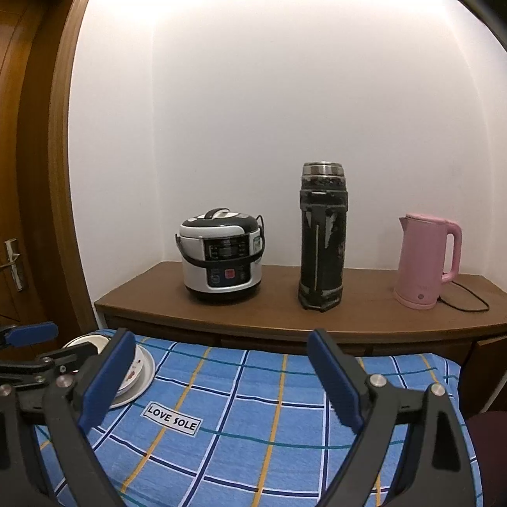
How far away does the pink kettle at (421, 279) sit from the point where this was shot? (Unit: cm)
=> 43.5 cm
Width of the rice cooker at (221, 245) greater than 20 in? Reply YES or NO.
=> NO
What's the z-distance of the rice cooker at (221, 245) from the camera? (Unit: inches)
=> 21.1 in
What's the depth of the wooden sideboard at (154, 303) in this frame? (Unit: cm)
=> 61.3 cm
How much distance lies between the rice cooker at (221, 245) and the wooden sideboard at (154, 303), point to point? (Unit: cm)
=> 24.4 cm
